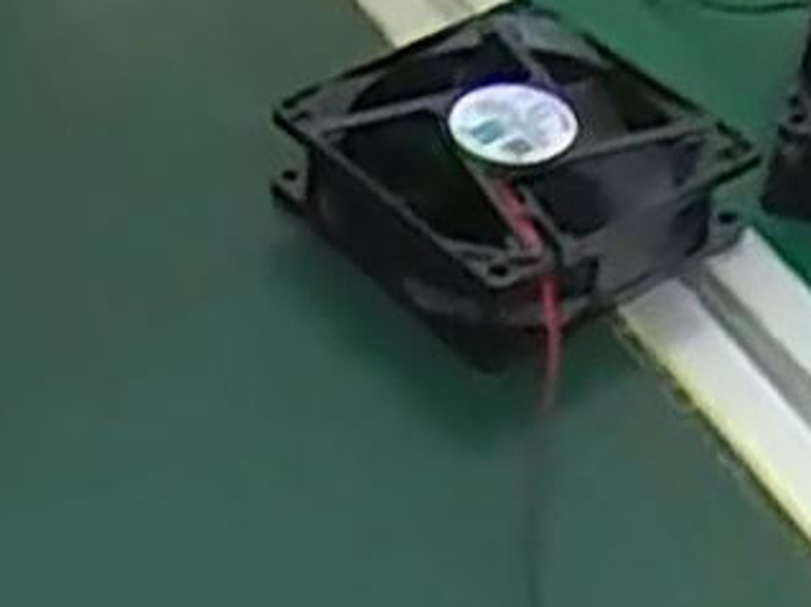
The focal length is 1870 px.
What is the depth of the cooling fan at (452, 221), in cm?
42.7
